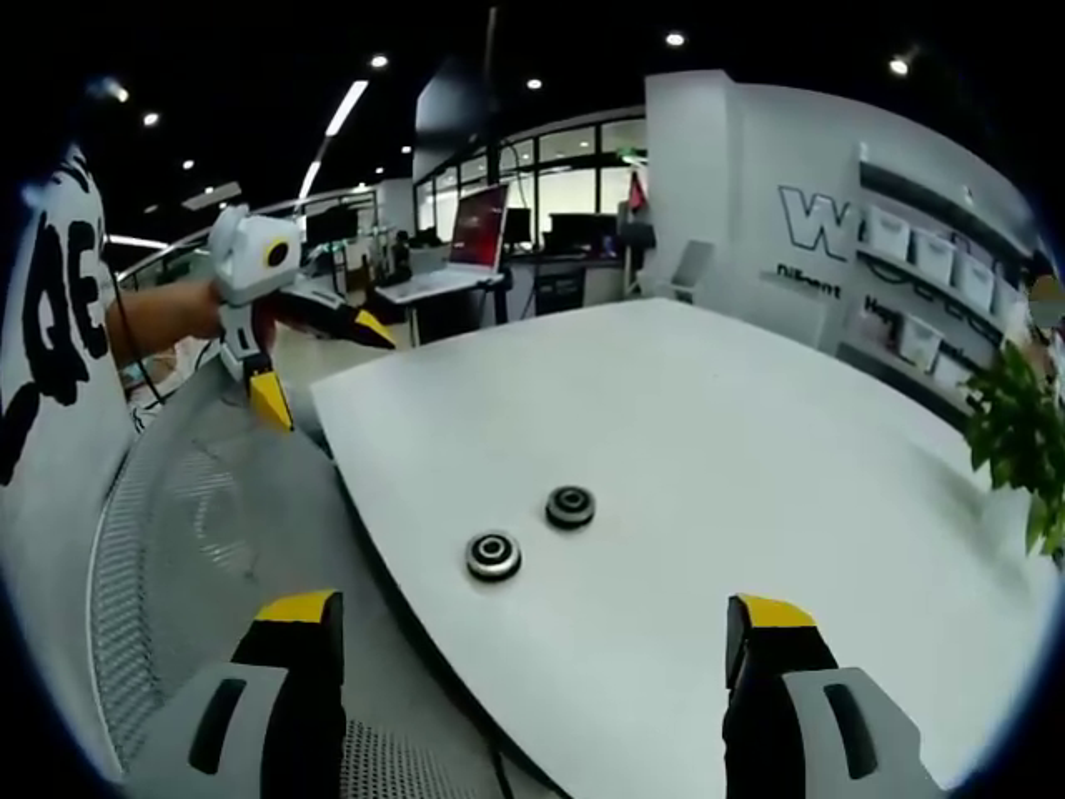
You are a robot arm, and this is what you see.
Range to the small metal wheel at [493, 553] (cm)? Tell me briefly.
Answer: Somewhere near 25.3 cm.
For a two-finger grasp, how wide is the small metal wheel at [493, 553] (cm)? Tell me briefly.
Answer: Around 4.0 cm across.
